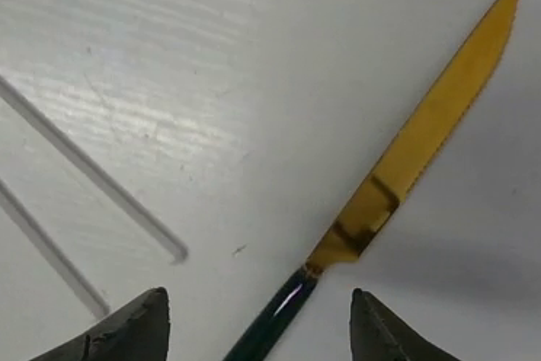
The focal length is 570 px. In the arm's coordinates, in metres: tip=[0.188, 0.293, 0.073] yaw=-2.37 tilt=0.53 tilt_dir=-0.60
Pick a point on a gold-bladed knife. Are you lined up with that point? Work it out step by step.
Gold-bladed knife: at (429, 127)
Where the gripper would land: (286, 222)
Error right in the picture ≈ 0.048 m
Error up in the picture ≈ 0.037 m
Picture right, in the arm's axes = (cos(yaw), sin(yaw)) = (cos(-2.37), sin(-2.37)) = (-0.717, -0.697)
Picture up, in the arm's axes = (-sin(yaw), cos(yaw)) = (0.697, -0.717)
Move = error right × picture right + error up × picture up = 0.048 × (-0.717, -0.697) + 0.037 × (0.697, -0.717) = (-0.009, -0.060) m
Target = tip + move = (0.188, 0.293) + (-0.009, -0.060) = (0.179, 0.233) m
Length of the move = √((-0.009)² + (-0.060)²) = 0.061 m
Lined up (within 0.02 m)? 0.061 ≥ 0.02, so no
